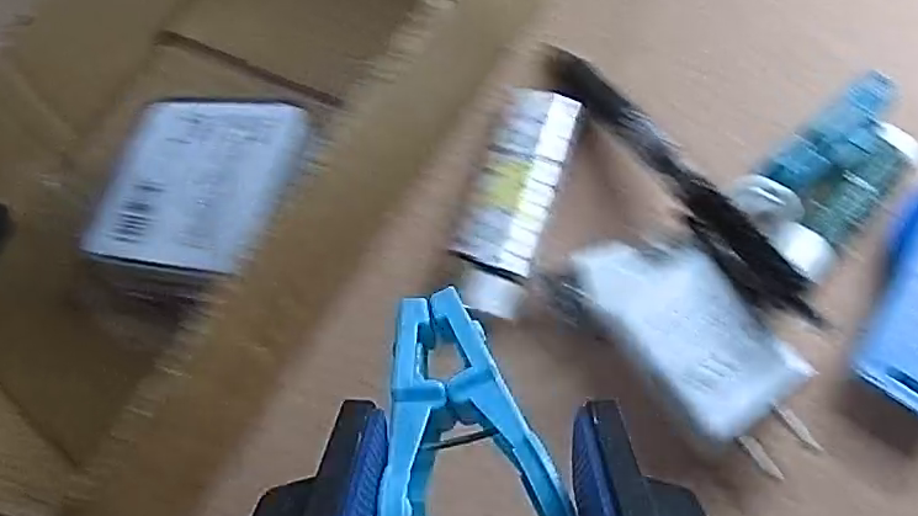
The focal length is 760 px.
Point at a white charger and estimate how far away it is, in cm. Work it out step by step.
Position in the image: (688, 339)
Opposite edges: (654, 391), (747, 305)
Apparent span = √((747 − 654)² + (391 − 305)²) = 127 px
True span ≈ 3.4 cm
Depth = focal length × true span / apparent span = 760 × 3.4 / 127 = 20.3 cm
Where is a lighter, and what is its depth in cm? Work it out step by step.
Position in the image: (521, 185)
Opposite edges: (472, 186), (549, 215)
Apparent span = √((549 − 472)² + (215 − 186)²) = 82 px
True span ≈ 2.6 cm
Depth = focal length × true span / apparent span = 760 × 2.6 / 82 = 24.1 cm
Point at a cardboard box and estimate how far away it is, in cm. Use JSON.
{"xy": [226, 282], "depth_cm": 17.5}
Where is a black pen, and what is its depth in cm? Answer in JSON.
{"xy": [688, 197], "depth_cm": 21.1}
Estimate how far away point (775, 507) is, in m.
0.187
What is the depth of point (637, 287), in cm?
20.5
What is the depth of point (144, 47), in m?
0.315
